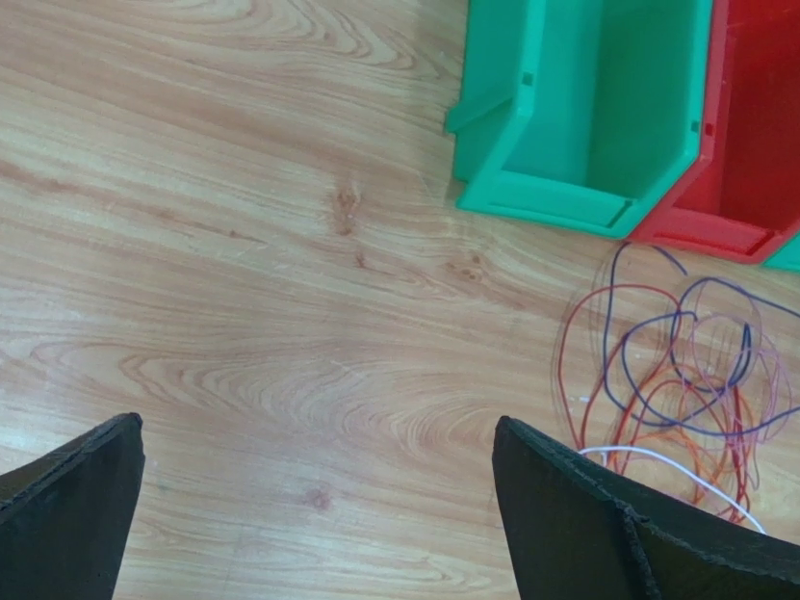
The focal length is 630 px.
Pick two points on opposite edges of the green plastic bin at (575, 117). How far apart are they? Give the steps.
Physical size ≈ 13.3 cm
Edge pixels: (459, 102), (700, 122)
Size in pixels = √((700 - 459)² + (122 - 102)²) = 242 px
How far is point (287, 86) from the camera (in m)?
0.353
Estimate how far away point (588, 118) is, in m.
0.417
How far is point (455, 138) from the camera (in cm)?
38.2
